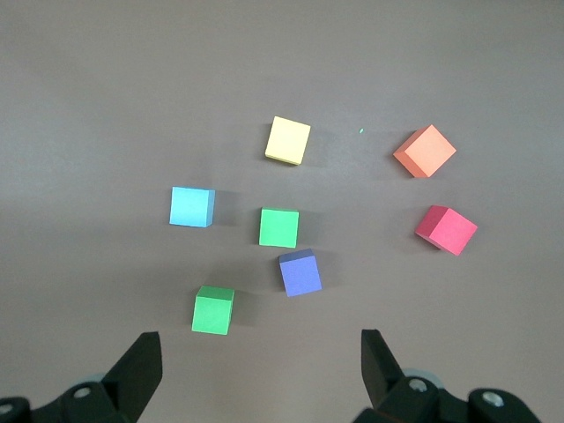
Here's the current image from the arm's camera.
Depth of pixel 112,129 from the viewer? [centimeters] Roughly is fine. 59 centimetres
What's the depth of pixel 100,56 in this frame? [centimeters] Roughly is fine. 58 centimetres
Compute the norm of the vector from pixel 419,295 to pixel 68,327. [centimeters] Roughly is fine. 65 centimetres
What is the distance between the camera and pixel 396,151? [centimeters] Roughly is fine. 60 centimetres
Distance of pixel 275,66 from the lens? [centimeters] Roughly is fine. 59 centimetres
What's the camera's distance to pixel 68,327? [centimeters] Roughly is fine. 62 centimetres
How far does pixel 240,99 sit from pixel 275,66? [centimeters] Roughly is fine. 8 centimetres
